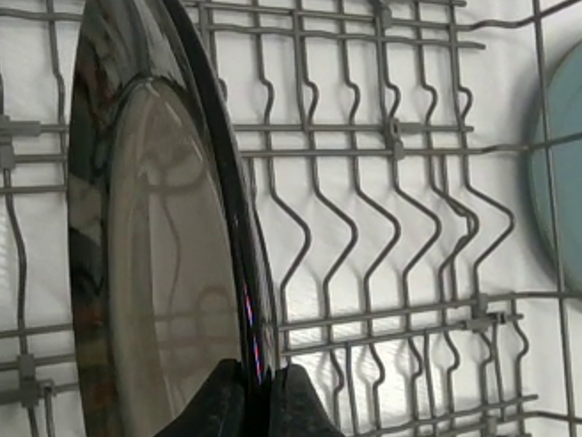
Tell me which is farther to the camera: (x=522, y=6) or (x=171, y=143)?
(x=522, y=6)

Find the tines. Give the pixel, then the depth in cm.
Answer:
[387, 135], 44.0 cm

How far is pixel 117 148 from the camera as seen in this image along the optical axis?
207 millimetres

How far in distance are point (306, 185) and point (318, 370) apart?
0.362 ft

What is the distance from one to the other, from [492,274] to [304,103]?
17.6cm

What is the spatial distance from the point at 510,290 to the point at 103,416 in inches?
12.72

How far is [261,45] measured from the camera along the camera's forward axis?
415mm

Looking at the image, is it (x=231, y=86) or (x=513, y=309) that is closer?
(x=231, y=86)

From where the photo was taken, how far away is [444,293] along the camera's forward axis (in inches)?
17.92

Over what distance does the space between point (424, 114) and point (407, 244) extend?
8.6 centimetres

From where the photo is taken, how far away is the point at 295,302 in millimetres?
408

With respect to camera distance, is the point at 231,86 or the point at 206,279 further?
the point at 231,86

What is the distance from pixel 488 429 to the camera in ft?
1.508

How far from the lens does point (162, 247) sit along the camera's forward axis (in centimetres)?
19.3

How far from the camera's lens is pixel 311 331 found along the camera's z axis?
410 mm

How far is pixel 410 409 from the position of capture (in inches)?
17.09

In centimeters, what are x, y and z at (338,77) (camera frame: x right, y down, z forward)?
(2.9, -8.5, 43.5)

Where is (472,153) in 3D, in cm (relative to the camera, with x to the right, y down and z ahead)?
(12.2, -4.3, 47.2)
